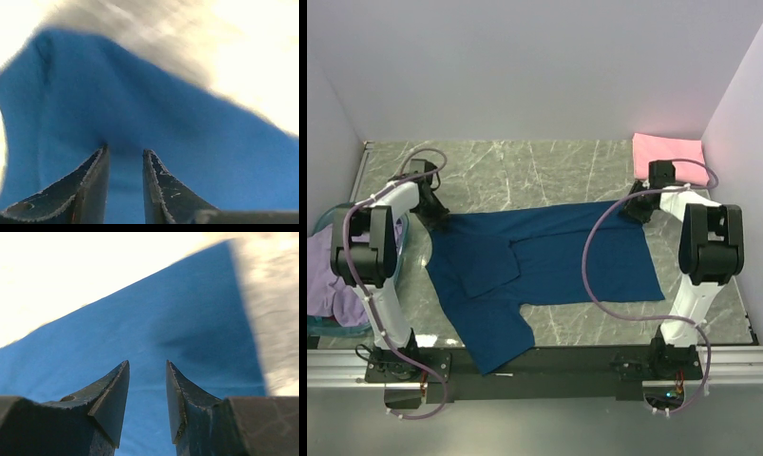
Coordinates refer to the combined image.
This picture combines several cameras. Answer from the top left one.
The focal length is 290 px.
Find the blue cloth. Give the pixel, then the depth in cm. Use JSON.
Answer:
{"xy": [197, 147], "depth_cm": 18.0}

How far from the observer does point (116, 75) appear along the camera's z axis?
0.477ft

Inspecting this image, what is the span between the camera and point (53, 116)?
0.493ft

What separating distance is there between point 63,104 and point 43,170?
0.146 ft

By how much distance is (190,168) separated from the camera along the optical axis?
18.6cm

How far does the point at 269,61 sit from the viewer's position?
0.165 metres

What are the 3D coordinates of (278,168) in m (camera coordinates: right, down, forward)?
(0.091, 0.040, 0.206)

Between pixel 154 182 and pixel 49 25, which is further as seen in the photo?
pixel 49 25

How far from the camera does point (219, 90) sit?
0.167 meters

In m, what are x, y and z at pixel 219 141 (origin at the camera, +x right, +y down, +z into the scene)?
(0.043, 0.019, 0.181)

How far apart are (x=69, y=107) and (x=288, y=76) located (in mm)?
127

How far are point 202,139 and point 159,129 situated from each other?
2.9cm

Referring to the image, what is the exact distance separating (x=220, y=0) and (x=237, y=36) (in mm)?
22

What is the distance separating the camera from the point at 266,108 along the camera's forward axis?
0.183 m

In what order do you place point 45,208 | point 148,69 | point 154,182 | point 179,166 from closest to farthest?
point 45,208 < point 154,182 < point 148,69 < point 179,166

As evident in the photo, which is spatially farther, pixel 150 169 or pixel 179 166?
pixel 179 166

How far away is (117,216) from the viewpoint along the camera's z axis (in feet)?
0.640

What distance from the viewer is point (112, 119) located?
6.23 inches
